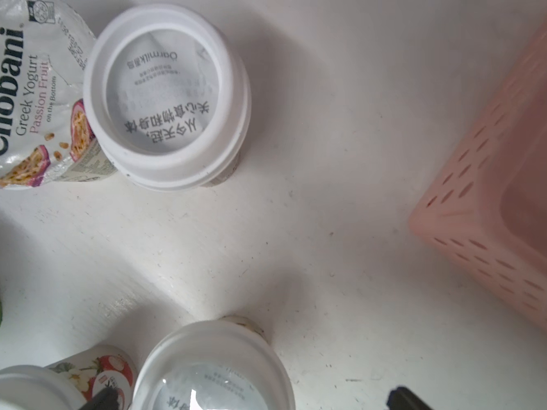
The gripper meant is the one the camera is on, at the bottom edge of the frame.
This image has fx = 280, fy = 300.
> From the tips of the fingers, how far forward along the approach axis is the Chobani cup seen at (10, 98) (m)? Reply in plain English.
To be level with the Chobani cup seen at (10, 98), the gripper must still advance 0.10 m.
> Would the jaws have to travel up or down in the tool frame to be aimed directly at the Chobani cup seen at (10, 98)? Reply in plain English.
For pointing at the Chobani cup seen at (10, 98), the required vertical shift in the end effector's frame is up.
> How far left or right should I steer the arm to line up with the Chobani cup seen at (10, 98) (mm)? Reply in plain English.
The sideways correction needed to align the end effector with the Chobani cup seen at (10, 98) is 127 mm to the left.
